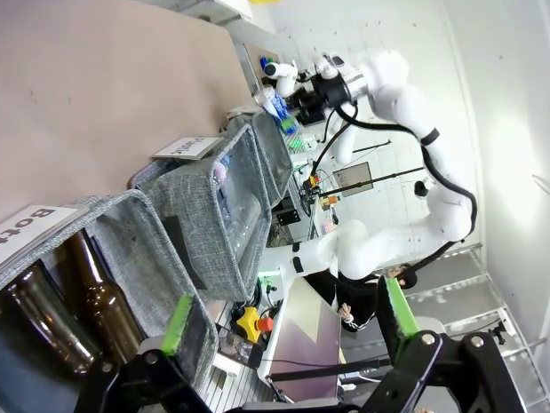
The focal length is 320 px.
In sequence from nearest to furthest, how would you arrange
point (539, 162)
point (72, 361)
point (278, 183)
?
point (72, 361), point (278, 183), point (539, 162)

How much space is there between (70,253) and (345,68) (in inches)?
27.08

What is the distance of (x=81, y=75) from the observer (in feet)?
1.13

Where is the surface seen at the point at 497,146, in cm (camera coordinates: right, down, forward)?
(214.7, -57.9, 256.1)

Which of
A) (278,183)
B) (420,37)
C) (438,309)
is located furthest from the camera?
(438,309)

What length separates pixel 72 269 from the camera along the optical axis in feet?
0.89

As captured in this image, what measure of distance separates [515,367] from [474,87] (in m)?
2.85

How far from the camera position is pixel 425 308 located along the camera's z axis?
349.5 centimetres

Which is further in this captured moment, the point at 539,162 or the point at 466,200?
the point at 539,162

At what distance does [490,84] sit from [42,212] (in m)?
3.13

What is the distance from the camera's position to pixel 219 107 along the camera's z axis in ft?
2.56

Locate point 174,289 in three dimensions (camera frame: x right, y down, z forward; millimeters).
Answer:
(-123, 101, 372)

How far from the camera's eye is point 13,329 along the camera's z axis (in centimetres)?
19.5

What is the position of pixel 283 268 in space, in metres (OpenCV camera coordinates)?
(0.029, 0.202, 1.034)

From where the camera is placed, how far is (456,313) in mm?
3275

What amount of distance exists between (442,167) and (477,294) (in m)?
3.57

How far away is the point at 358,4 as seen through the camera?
2.69 metres

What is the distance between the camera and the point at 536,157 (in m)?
1.90

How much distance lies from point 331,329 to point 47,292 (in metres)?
1.29

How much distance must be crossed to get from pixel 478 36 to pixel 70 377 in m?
3.16

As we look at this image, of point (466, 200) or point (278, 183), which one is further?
point (278, 183)

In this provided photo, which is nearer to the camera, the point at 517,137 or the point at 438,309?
the point at 517,137

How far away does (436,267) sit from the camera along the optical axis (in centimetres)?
390.3
